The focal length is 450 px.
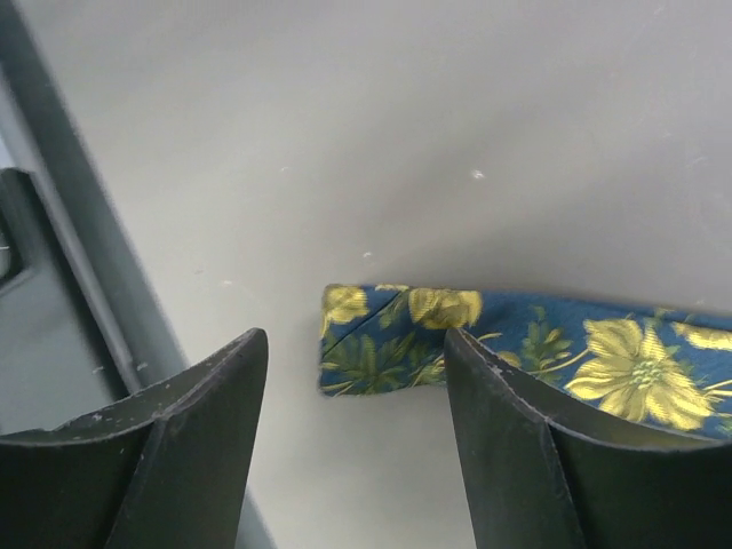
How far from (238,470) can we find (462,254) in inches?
4.19

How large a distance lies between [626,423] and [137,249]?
193 mm

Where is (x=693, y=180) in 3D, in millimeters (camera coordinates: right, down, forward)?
(115, -34, 155)

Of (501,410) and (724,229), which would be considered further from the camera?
(724,229)

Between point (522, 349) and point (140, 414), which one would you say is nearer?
point (140, 414)

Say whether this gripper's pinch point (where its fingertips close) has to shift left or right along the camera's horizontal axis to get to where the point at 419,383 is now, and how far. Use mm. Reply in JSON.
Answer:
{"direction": "right", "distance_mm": 22}

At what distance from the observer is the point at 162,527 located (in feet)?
0.23

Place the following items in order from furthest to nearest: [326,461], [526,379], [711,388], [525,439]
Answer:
[326,461] > [711,388] > [526,379] > [525,439]

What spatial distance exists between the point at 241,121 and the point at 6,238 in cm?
12.4

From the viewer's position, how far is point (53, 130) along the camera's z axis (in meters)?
0.21

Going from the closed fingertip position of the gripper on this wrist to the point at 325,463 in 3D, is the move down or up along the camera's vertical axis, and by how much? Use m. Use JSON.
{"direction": "down", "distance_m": 0.054}

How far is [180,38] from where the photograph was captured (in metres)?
0.20

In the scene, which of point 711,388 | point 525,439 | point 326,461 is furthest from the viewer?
point 326,461

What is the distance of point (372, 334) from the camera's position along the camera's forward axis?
144 mm

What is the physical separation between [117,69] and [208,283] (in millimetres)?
108

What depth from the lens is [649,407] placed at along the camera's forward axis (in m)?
0.14

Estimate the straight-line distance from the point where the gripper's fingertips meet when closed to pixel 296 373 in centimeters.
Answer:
4.5

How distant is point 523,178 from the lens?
16.6cm

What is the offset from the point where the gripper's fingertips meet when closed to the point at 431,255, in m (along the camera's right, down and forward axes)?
(0.029, -0.029, 0.023)

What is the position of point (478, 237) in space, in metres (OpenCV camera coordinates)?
(0.042, -0.015, 0.169)

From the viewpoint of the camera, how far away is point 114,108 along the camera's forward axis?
201mm

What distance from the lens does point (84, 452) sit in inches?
2.00

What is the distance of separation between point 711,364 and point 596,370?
0.111 feet

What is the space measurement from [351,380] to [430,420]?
0.04 meters

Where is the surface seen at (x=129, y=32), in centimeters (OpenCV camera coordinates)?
(-10.7, -11.1, 20.0)

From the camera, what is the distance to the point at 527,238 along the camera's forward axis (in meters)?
0.17

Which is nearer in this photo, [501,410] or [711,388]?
[501,410]
